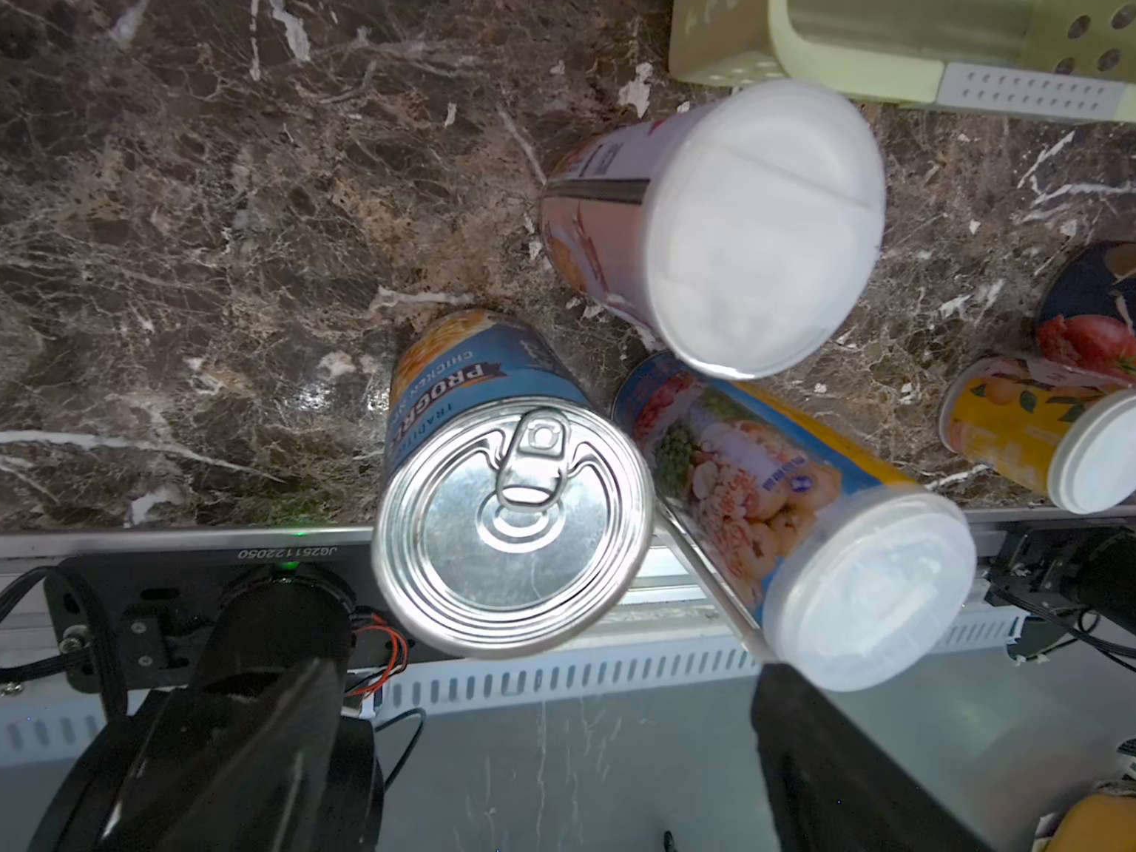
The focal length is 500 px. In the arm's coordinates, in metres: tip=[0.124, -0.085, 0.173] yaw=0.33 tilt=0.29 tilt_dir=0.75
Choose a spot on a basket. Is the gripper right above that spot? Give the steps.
Basket: pixel (1114, 43)
Spot straight below the gripper: (492, 521)
Offset right in the image ≈ 0.299 m
Offset up in the image ≈ 0.146 m
Image right, in the arm's axes = (cos(yaw), sin(yaw)) = (cos(0.33), sin(0.33)) = (0.946, 0.324)
Image up, in the arm's axes = (-sin(yaw), cos(yaw)) = (-0.324, 0.946)
Move = offset right * image right + offset up * image up = 0.299 * (0.946, 0.324) + 0.146 * (-0.324, 0.946) = (0.236, 0.235) m
New position = tip + move = (0.124, -0.085) + (0.236, 0.235) = (0.360, 0.150) m
Distance to move = sqrt(0.236^2 + 0.235^2) = 0.333 m
Lined up (within 0.02 m)? 0.333 >= 0.02, so no
